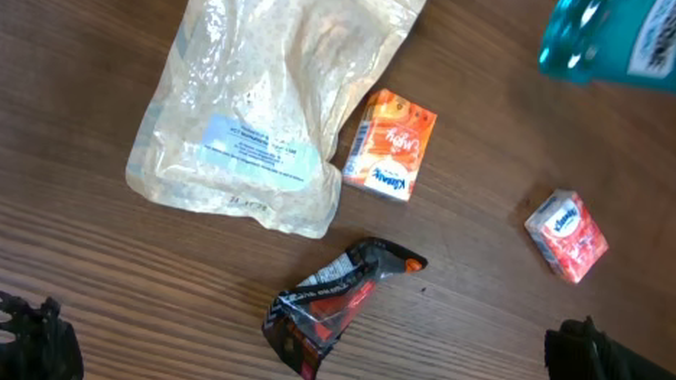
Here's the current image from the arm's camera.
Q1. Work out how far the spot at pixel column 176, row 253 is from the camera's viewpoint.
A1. Looks like 12.7 inches.

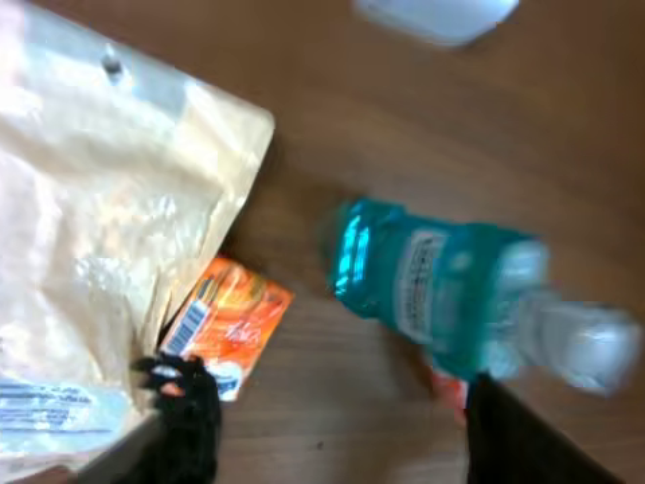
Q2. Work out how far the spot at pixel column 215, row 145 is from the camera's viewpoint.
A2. Looks like 8.3 inches.

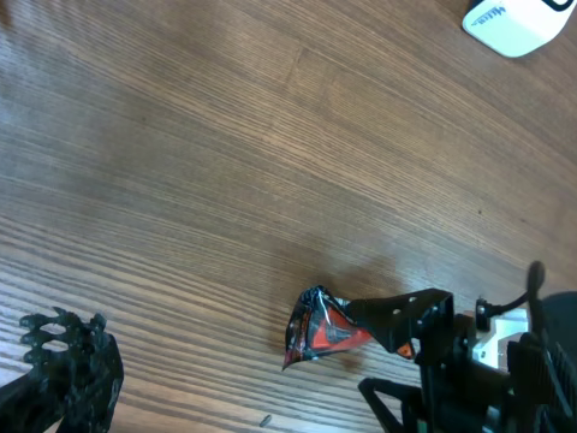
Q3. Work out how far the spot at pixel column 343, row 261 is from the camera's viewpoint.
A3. Looks like 14.6 inches.

